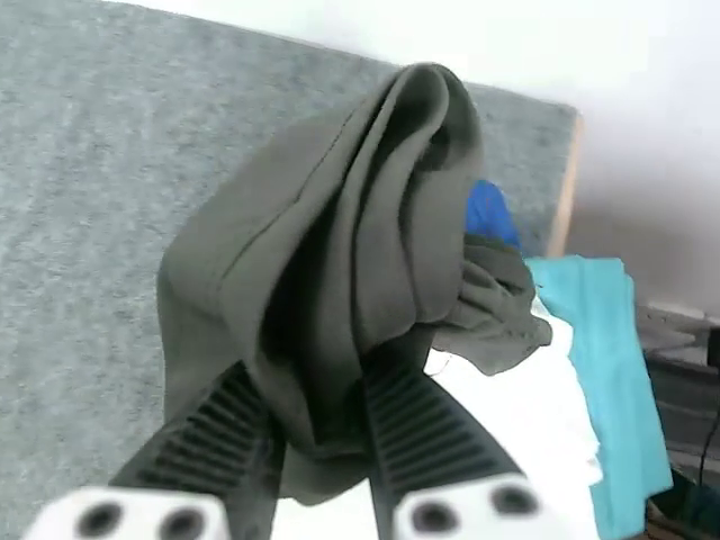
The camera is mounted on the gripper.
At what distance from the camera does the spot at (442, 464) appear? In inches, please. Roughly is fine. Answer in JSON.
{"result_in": 3}

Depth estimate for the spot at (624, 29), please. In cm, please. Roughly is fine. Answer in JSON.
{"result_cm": 32}

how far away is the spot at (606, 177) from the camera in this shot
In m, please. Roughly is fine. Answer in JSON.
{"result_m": 0.49}

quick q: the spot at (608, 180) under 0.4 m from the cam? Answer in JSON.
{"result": false}

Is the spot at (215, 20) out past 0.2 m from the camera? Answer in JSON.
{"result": true}

